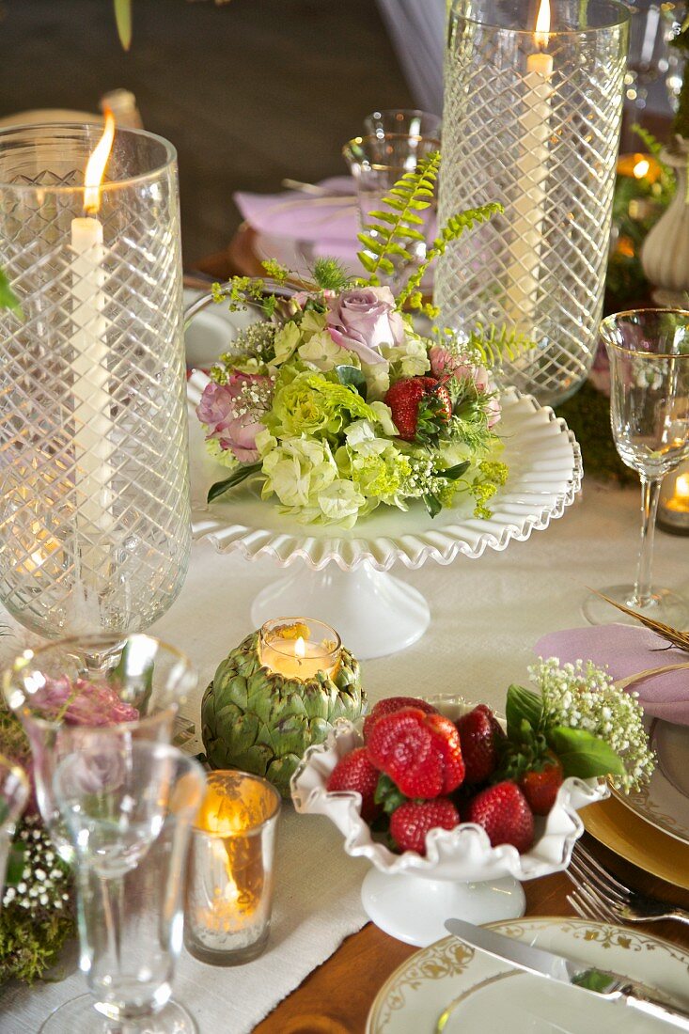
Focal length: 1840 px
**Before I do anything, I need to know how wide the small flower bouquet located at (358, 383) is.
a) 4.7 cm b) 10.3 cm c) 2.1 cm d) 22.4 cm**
d

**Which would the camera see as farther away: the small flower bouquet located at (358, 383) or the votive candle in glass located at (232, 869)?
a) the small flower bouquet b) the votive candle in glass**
a

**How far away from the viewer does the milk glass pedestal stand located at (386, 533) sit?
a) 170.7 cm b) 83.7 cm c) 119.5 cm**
c

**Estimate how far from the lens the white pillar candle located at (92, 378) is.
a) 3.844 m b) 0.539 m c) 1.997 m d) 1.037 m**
d

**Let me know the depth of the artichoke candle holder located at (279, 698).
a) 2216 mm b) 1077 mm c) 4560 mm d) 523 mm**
b

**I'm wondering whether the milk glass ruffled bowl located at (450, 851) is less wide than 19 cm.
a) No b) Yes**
b

